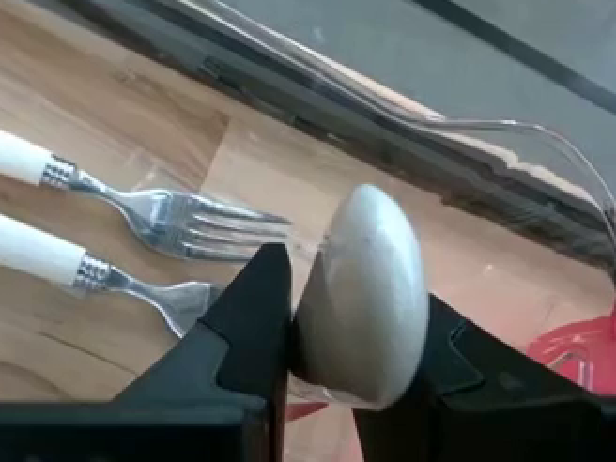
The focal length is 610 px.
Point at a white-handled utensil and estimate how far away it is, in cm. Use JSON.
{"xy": [363, 290], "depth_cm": 7.1}
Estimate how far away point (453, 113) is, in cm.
143.6
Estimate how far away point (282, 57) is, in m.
0.253
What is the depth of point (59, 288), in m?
0.203
